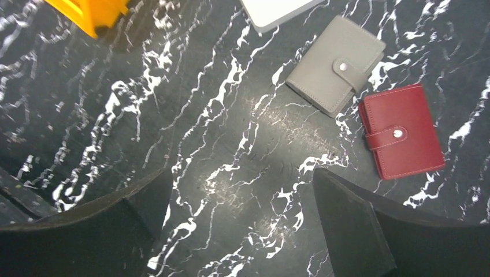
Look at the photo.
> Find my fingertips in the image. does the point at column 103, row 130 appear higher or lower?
higher
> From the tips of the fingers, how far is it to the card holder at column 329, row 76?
0.212 metres
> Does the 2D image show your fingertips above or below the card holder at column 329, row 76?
below
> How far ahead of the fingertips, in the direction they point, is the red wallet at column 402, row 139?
0.106 metres
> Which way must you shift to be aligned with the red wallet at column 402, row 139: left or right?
right
